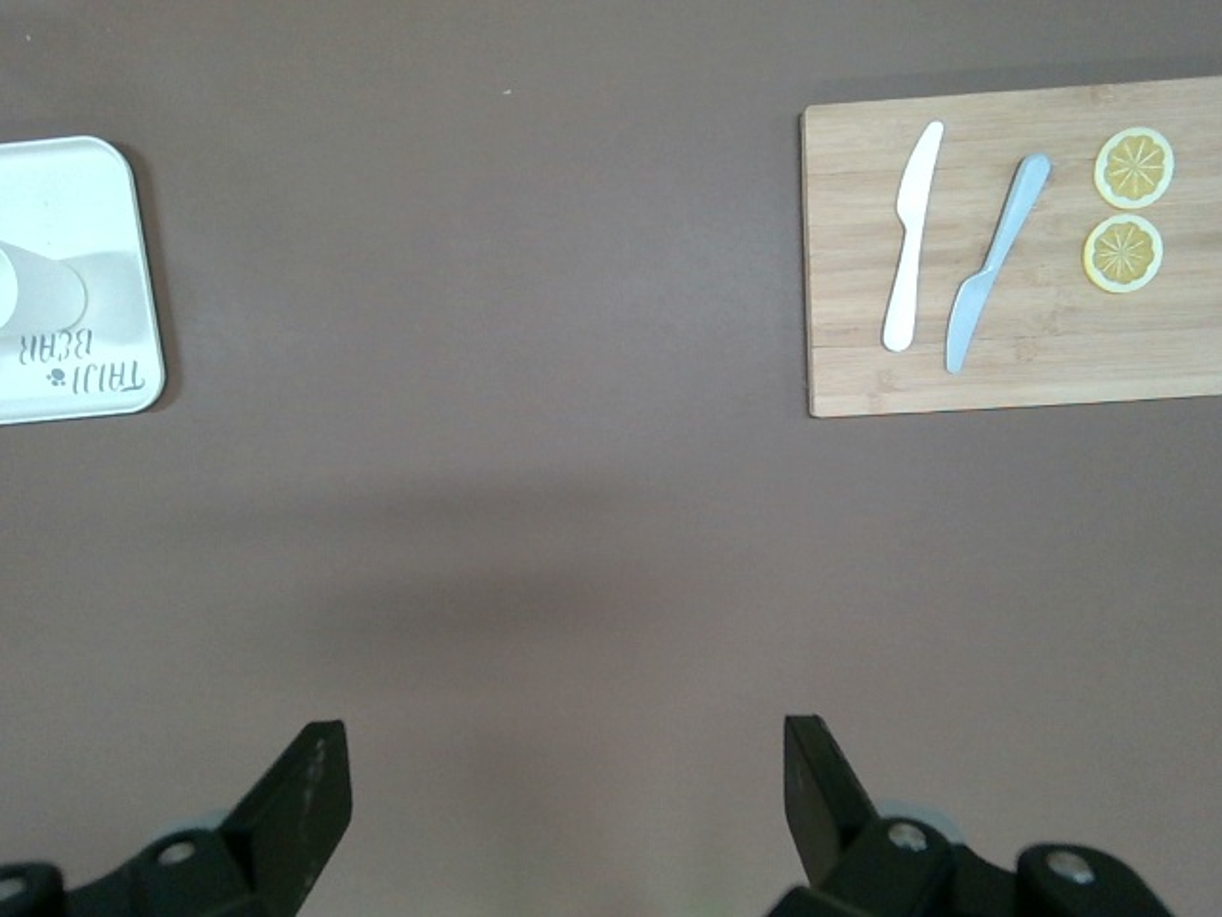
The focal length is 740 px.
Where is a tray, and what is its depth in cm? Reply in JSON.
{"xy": [77, 365], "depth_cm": 61.2}
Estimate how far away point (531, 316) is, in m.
0.597
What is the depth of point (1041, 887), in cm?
9.2
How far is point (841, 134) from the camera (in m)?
0.562
